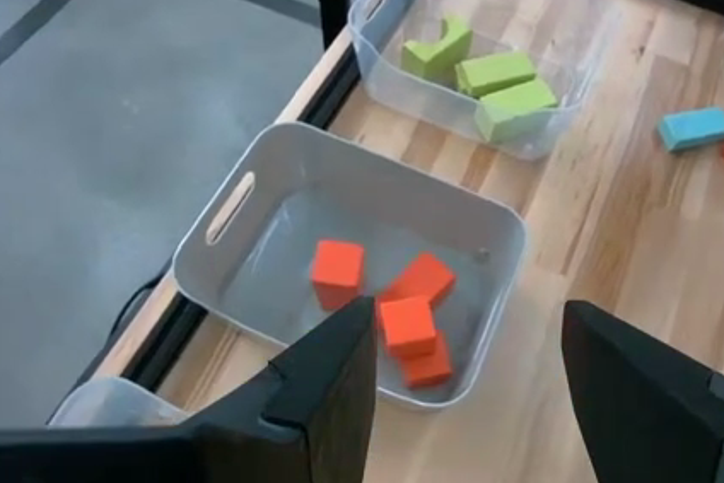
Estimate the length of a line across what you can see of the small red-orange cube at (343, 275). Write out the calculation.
Real span ≈ 3.1 cm
Edge pixels: (311, 275), (361, 275)
Apparent span = 361 - 311 = 50 px
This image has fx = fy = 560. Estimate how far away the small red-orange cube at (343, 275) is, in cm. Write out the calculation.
Distance = focal length × real span / apparent span = 560 × 3.1 / 50 = 34.7 cm
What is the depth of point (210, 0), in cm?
170.7
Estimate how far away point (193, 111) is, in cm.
151.7
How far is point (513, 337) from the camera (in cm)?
40.3
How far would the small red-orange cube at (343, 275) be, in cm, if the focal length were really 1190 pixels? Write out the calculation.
Distance = focal length × real span / apparent span = 1190 × 3.1 / 50 = 73.8 cm
